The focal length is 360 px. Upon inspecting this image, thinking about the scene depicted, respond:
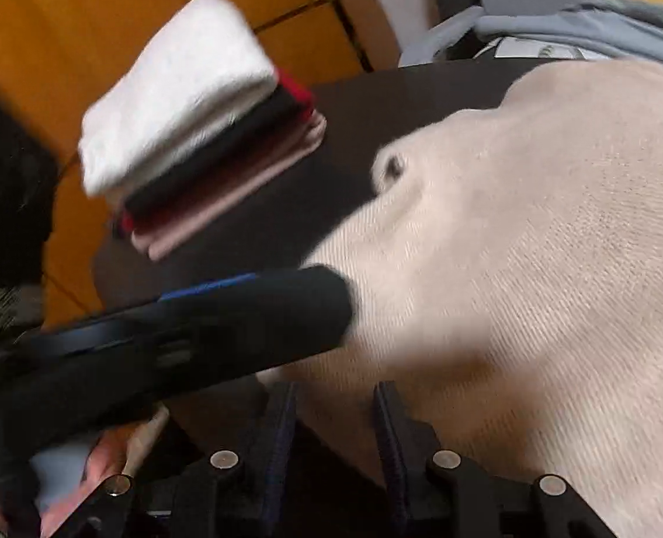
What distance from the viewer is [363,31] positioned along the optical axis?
111.9cm

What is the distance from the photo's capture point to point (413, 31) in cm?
122.3

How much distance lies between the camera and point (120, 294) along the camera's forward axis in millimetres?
366

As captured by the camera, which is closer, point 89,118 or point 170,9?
point 89,118

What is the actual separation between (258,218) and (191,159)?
0.297 feet

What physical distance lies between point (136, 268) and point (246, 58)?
0.892 feet

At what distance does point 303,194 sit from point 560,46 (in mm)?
683

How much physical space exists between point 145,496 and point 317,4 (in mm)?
1289

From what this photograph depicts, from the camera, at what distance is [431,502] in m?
0.063

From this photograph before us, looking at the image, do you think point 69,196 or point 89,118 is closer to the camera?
point 89,118

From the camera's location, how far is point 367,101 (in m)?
0.426

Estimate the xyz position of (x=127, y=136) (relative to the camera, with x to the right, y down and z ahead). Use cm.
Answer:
(-18.8, -12.6, 27.9)

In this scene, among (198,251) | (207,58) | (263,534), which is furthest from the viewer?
(198,251)

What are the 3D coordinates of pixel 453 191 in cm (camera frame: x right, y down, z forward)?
(5.3, -3.4, 14.7)

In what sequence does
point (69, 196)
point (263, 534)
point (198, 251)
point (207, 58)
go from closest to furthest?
1. point (263, 534)
2. point (207, 58)
3. point (198, 251)
4. point (69, 196)

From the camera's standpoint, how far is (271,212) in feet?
1.050

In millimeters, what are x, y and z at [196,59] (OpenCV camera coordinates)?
(-124, -196, 277)

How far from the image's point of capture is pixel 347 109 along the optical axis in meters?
0.435

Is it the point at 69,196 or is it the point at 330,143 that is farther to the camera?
the point at 69,196

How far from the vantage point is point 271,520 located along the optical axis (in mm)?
61

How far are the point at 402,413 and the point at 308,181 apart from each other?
0.893ft

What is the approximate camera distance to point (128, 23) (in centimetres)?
61.6

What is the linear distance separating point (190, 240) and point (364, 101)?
27.8 cm
